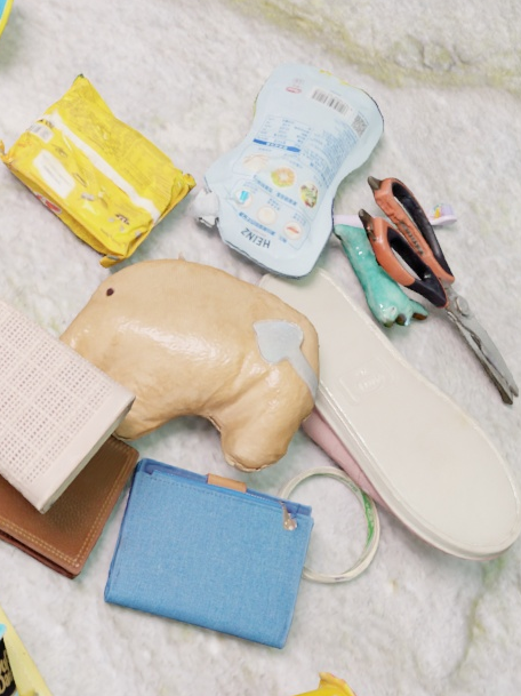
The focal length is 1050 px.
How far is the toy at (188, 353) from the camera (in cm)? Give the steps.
Opposite edges: (60, 335), (314, 404)
True span ≈ 18.7 cm
Span in pixels = √((314 − 60)² + (404 − 335)²) = 263 px
Distance from the camera = focal length × true span ÷ span in pixels = 1050 × 18.7 ÷ 263 = 74.7 cm
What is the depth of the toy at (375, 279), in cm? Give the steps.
Opposite edges: (337, 216), (418, 319)
True span ≈ 10.6 cm
Span in pixels = √((418 − 337)² + (319 − 216)²) = 131 px
Distance from the camera = focal length × true span ÷ span in pixels = 1050 × 10.6 ÷ 131 = 85.0 cm
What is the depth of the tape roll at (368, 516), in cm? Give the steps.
Opposite edges: (316, 467), (350, 581)
True span ≈ 8.9 cm
Span in pixels = √((350 − 316)² + (581 − 467)²) = 119 px
Distance from the camera = focal length × true span ÷ span in pixels = 1050 × 8.9 ÷ 119 = 78.5 cm
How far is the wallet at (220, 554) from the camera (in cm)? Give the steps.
Opposite edges: (119, 528), (301, 577)
True span ≈ 13.2 cm
Span in pixels = √((301 − 119)² + (577 − 528)²) = 188 px
Distance from the camera = focal length × true span ÷ span in pixels = 1050 × 13.2 ÷ 188 = 73.7 cm
